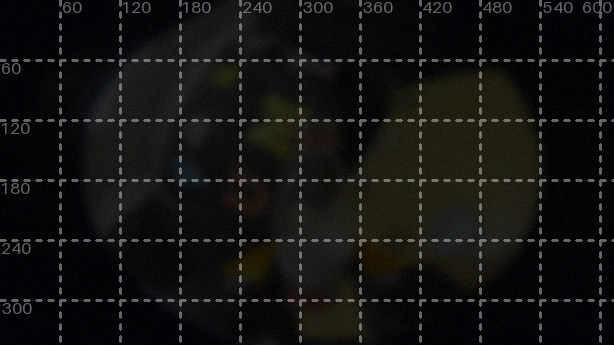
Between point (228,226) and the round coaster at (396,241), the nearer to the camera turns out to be the round coaster at (396,241).
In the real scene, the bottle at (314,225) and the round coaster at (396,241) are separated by 32 centimetres, point to point.
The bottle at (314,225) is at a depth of 9 centimetres.
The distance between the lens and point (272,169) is 84 centimetres.
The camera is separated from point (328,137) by 10 centimetres.
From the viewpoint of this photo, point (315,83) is 69 centimetres away.
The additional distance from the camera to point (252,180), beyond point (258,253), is 75 centimetres.
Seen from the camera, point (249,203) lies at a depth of 89 centimetres.
